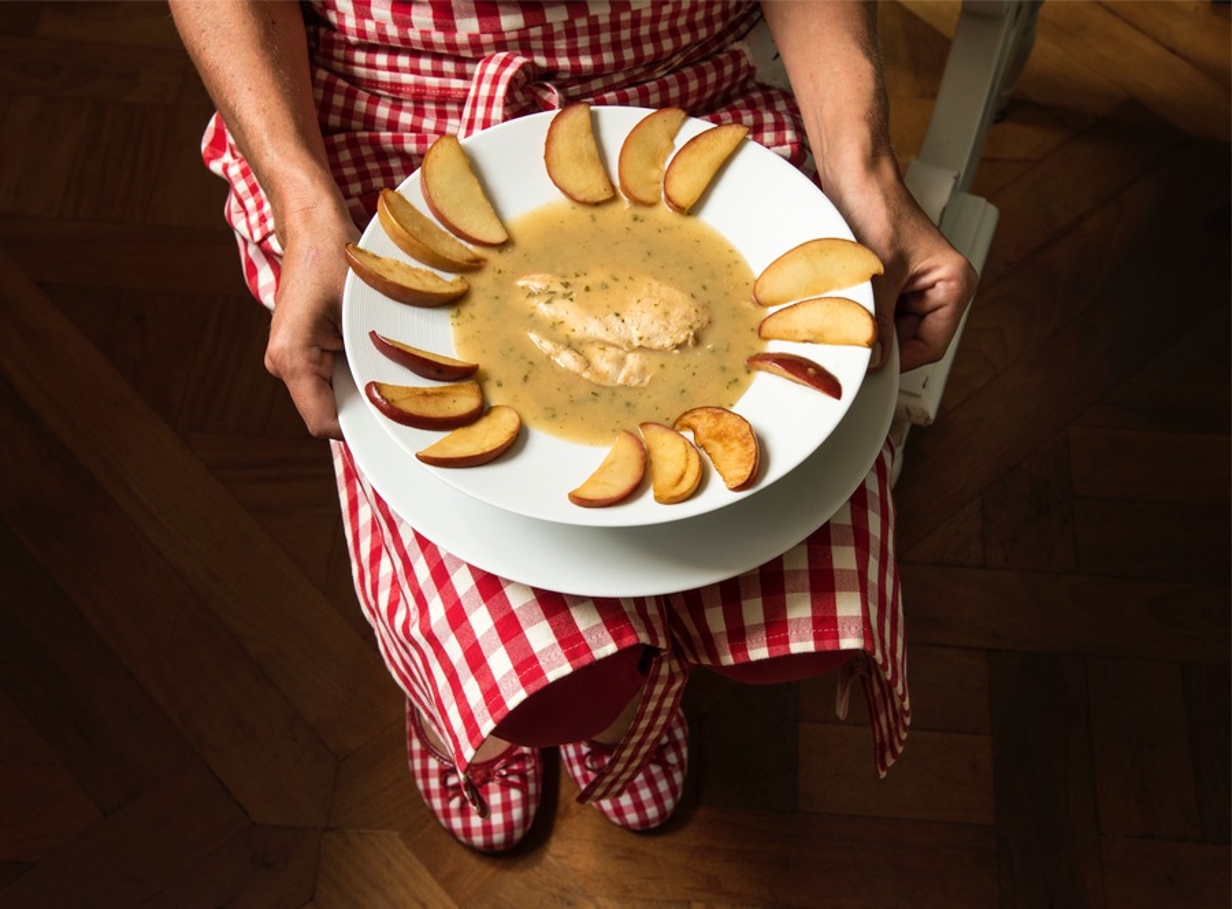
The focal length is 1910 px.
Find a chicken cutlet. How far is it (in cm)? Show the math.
Position in the image: (611, 325)
Edge pixels: (531, 318), (702, 330)
Apparent span = sqrt((702 - 531)^2 + (330 - 318)^2) = 171 px
True span ≈ 9.5 cm
Distance from the camera = focal length * true span / apparent span = 1910 * 9.5 / 171 = 106.1 cm
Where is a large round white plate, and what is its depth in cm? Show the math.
Position in the image: (626, 545)
Edge pixels: (408, 520), (856, 488)
Apparent span = sqrt((856 - 408)^2 + (520 - 488)^2) = 449 px
True span ≈ 25.4 cm
Distance from the camera = focal length * true span / apparent span = 1910 * 25.4 / 449 = 108.0 cm
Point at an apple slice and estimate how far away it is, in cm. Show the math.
Position in the image: (815, 270)
Edge pixels: (753, 288), (875, 253)
Apparent span = sqrt((875 - 753)^2 + (288 - 253)^2) = 127 px
True span ≈ 7.1 cm
Distance from the camera = focal length * true span / apparent span = 1910 * 7.1 / 127 = 106.8 cm
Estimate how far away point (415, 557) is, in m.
1.162
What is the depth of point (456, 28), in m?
1.205
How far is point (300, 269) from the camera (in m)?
1.119
